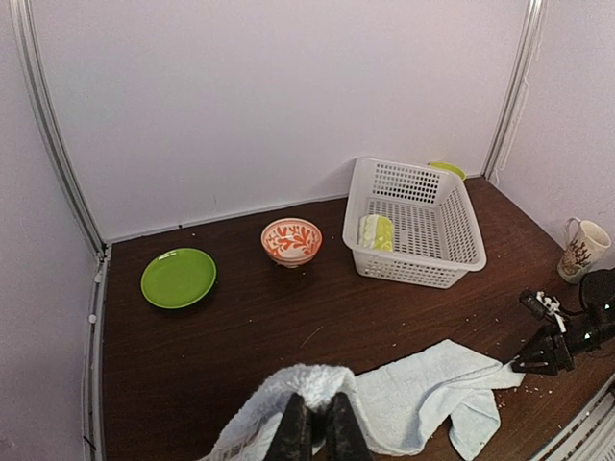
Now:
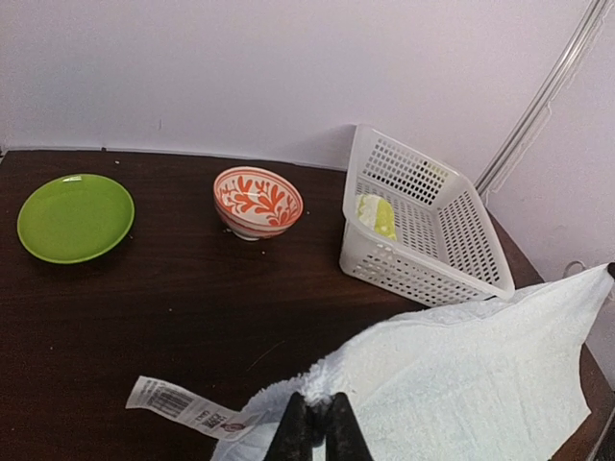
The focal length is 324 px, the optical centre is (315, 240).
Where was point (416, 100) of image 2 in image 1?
[400, 123]
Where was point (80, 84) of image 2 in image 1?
[151, 189]
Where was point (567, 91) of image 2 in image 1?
[537, 62]
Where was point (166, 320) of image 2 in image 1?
[249, 327]
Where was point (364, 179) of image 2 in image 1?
[375, 197]
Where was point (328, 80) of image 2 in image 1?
[324, 134]
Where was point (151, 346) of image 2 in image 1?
[242, 343]
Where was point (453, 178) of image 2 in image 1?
[444, 177]
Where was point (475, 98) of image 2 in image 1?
[452, 101]
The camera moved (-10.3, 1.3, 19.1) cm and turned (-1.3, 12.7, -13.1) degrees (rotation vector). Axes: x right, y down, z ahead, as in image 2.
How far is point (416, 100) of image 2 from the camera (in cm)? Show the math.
Same point in image 1: (400, 123)
Lens distortion: too large to triangulate
Depth by eye ≈ 60.9 cm
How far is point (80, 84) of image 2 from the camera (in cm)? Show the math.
Same point in image 1: (151, 189)
Lens distortion: too large to triangulate
Depth by eye ≈ 35.8 cm
